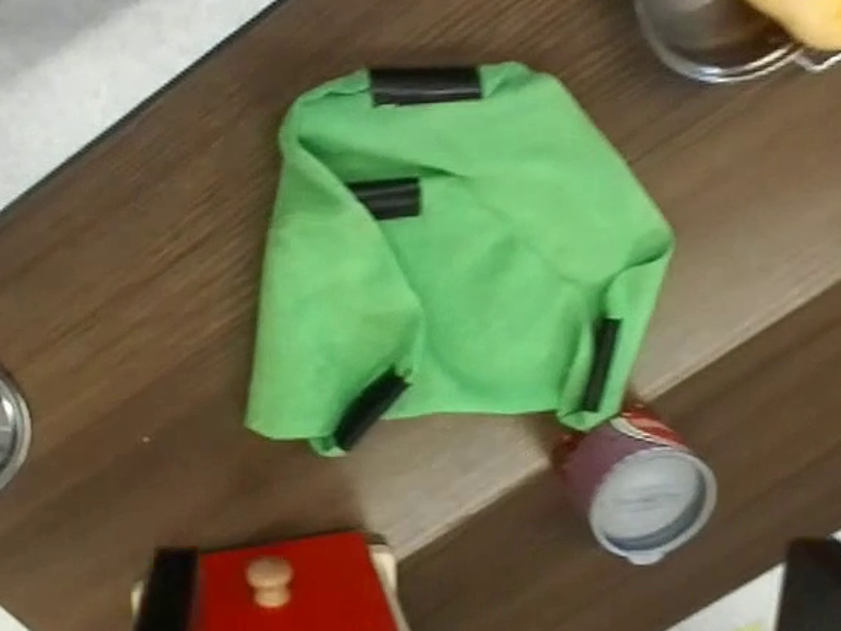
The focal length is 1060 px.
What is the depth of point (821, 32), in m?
0.437
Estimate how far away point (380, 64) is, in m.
0.467
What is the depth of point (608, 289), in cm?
53.1
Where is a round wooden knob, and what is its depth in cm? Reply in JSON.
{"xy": [267, 570], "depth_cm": 53.9}
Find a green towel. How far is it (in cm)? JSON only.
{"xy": [461, 295], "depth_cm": 52.2}
